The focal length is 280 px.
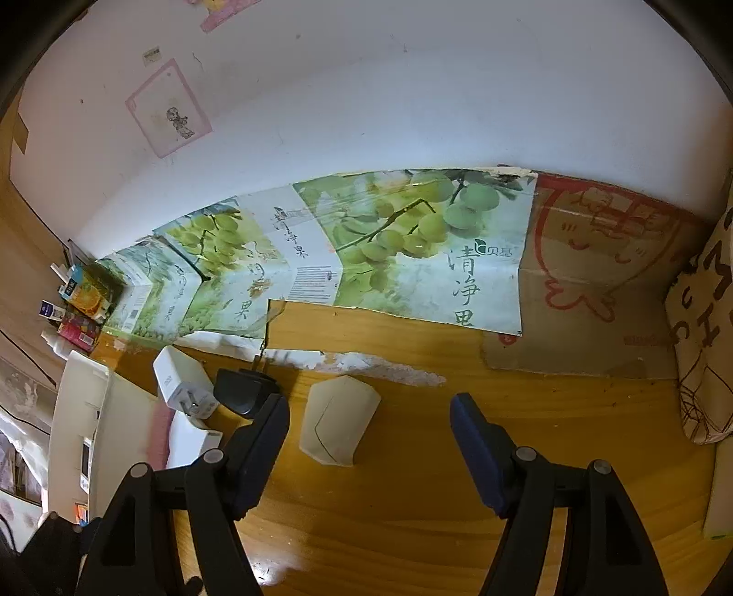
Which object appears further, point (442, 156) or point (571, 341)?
point (571, 341)

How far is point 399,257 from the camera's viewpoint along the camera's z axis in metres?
0.231

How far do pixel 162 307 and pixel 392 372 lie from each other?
349mm

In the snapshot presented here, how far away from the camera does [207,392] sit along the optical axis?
210 mm

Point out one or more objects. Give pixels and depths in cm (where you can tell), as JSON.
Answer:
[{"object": "black adapter", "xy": [242, 390], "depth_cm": 20.0}, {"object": "white charger plug", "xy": [183, 385], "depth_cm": 18.7}, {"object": "patterned bag", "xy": [706, 344]}, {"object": "cream box", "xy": [336, 423], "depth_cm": 16.9}, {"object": "white bin", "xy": [73, 412]}]

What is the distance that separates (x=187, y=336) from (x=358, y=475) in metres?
0.251

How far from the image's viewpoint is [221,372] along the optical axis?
0.215 metres

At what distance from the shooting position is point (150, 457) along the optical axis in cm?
19.4

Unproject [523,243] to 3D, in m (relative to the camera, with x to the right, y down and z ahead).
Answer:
(0.111, -0.058, 0.179)

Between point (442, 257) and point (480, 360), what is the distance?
0.282 ft

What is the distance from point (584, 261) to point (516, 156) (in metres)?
0.109

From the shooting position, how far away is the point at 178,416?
20.4cm

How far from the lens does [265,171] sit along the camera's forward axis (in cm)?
16.9

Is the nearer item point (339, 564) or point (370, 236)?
point (339, 564)

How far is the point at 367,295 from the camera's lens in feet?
0.785

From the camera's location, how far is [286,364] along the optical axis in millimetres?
230

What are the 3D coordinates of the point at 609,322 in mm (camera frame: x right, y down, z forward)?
(190, -1, 166)

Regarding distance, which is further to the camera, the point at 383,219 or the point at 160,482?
the point at 383,219
